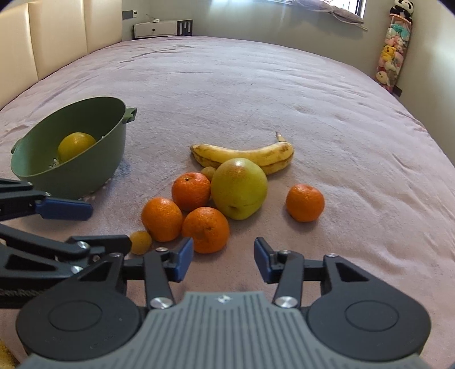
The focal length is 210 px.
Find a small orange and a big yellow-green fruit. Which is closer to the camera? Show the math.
Small orange: pixel (206, 224), depth ≈ 19.9 cm
Big yellow-green fruit: pixel (239, 181), depth ≈ 22.0 cm
Compare the depths: 19.9 < 22.0
Answer: small orange
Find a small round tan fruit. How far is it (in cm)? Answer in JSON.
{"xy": [141, 240], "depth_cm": 20.0}
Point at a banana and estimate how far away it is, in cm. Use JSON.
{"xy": [273, 158], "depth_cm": 28.1}
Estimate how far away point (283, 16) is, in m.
1.542
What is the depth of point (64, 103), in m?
0.475
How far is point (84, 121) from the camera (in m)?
0.313
